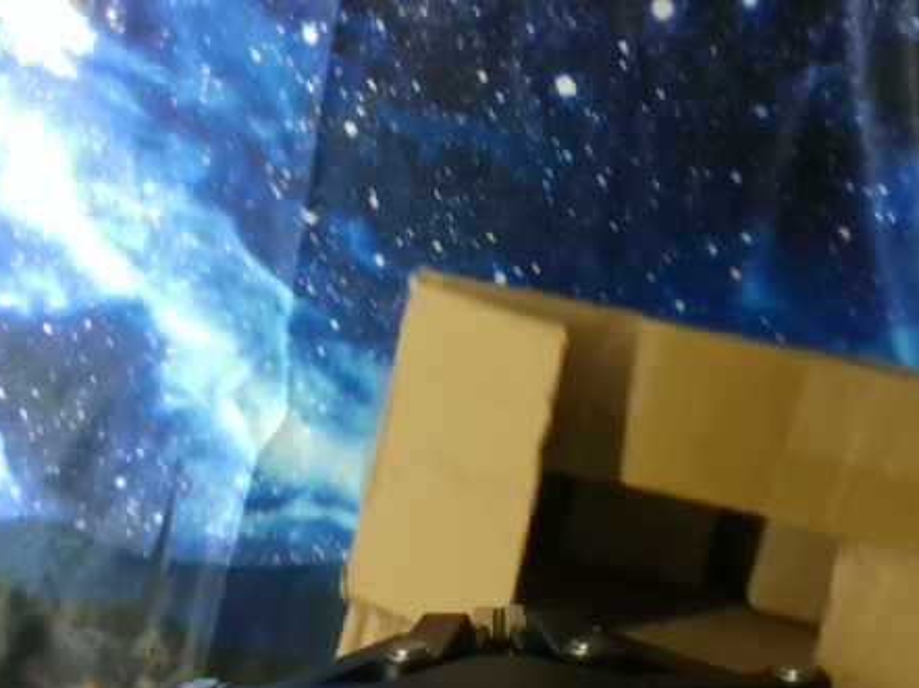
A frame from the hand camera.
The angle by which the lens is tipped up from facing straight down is 7°.
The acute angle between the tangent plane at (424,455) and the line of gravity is 60°.
